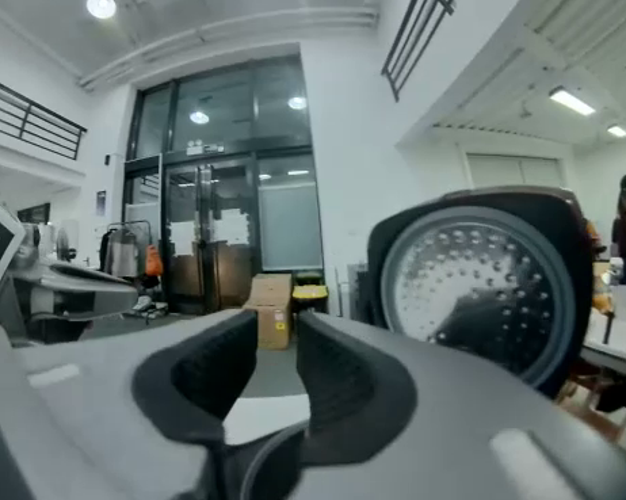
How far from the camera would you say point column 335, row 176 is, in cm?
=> 258 cm or so.
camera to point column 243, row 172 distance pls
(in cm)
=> 278 cm, roughly.
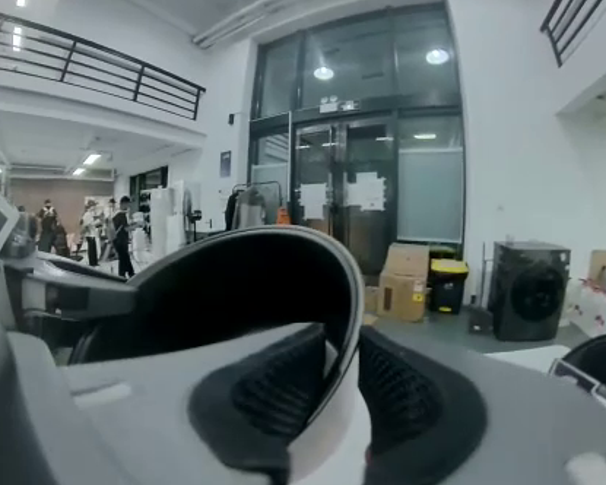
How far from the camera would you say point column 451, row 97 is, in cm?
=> 204 cm or so.
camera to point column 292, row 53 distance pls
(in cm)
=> 318 cm, roughly.
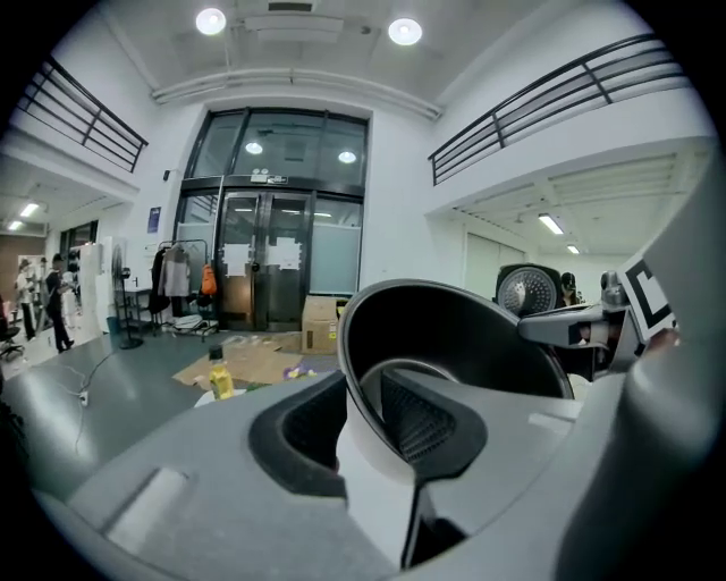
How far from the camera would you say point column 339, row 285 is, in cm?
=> 307 cm or so.
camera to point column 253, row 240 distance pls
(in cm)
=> 254 cm, roughly.
